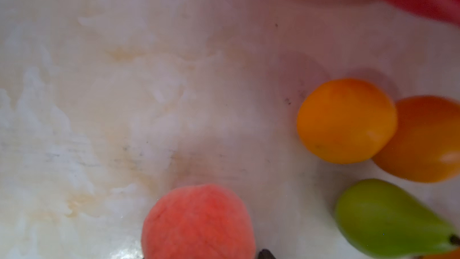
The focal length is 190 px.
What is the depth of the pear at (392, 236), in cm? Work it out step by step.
Actual size ≈ 2.6 cm
Edges: (376, 258), (418, 201)
Size in pixels = sqrt((418 - 376)^2 + (258 - 201)^2) = 71 px
Depth = focal length * actual size / size in pixels = 190 * 2.6 / 71 = 7.0 cm
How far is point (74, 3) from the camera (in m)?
0.093
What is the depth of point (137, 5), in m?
0.093
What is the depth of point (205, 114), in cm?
9.5
